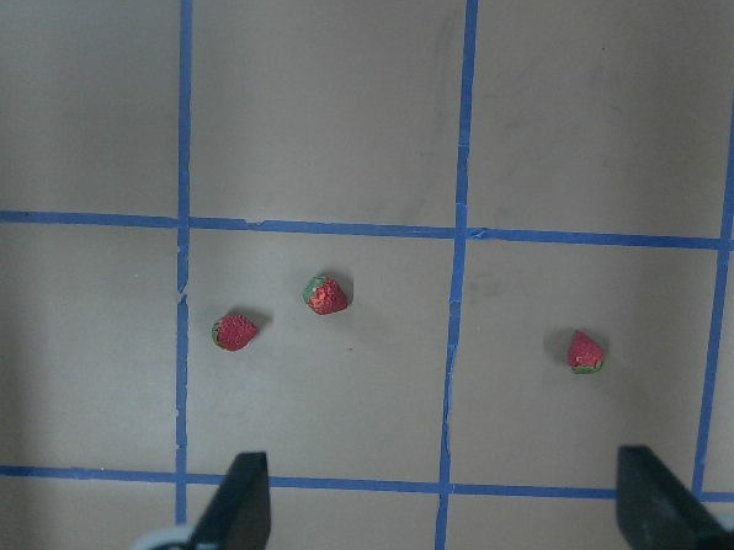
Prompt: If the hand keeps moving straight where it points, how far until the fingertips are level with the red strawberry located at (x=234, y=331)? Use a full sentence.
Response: The gripper's remaining advance to be level with the red strawberry located at (x=234, y=331) is 12.6 in.

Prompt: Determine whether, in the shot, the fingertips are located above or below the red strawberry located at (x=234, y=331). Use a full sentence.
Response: The fingertips appear below the red strawberry located at (x=234, y=331) in the shot.

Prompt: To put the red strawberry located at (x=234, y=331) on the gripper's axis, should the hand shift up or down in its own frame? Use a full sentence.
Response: In the end effector's frame, pointing straight at the red strawberry located at (x=234, y=331) requires the gripper to move down.

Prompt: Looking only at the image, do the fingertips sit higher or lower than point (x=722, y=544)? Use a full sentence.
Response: The fingertips are higher in the image.

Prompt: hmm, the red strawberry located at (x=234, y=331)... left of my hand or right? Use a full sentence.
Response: To center on the red strawberry located at (x=234, y=331), the arm must translate left.

